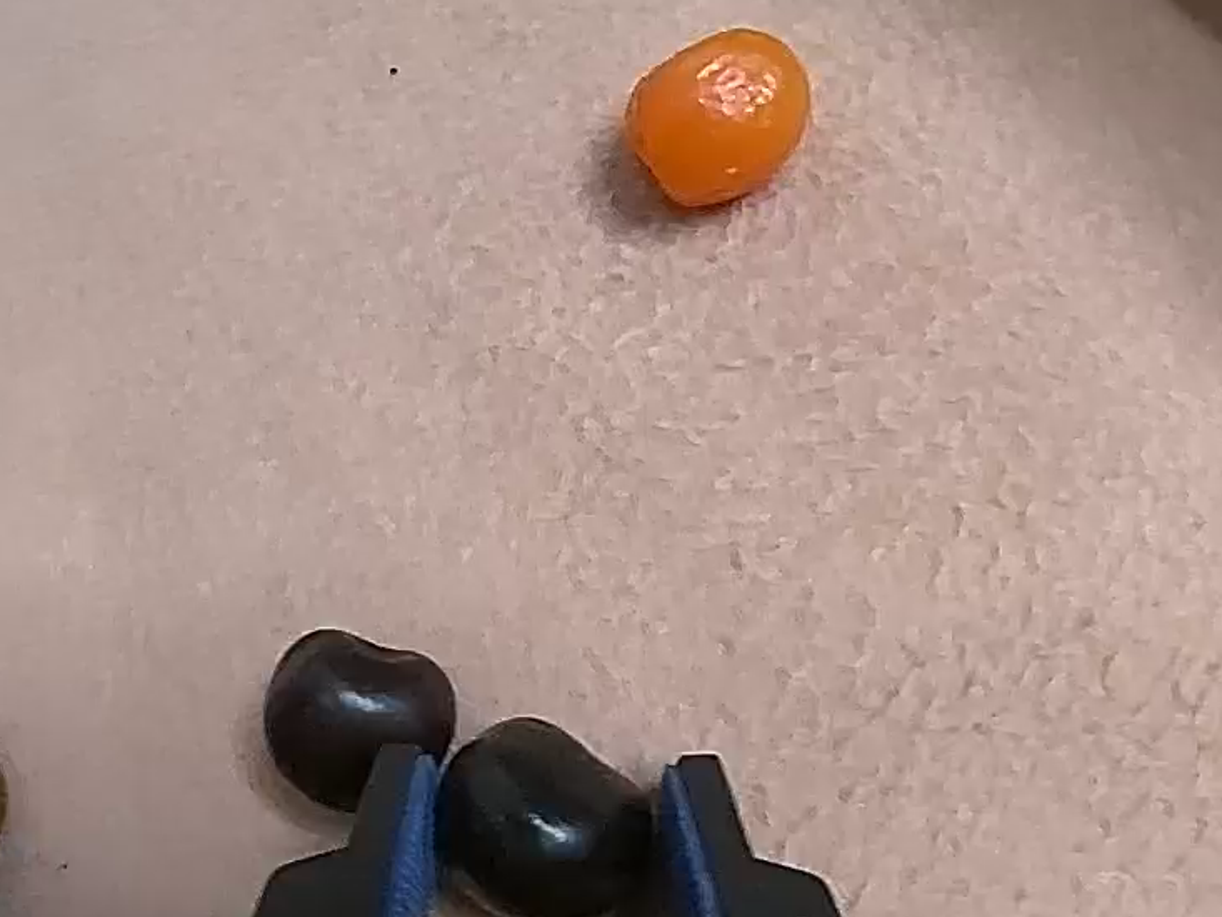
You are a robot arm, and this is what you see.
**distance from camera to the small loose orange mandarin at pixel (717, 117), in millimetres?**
About 133 mm from the camera.

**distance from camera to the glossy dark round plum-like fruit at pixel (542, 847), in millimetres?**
About 111 mm from the camera.

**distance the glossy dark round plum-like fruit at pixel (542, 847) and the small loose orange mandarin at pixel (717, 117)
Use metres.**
Just about 0.098 m.

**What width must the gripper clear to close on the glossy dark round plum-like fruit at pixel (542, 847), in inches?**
About 1.0 in.

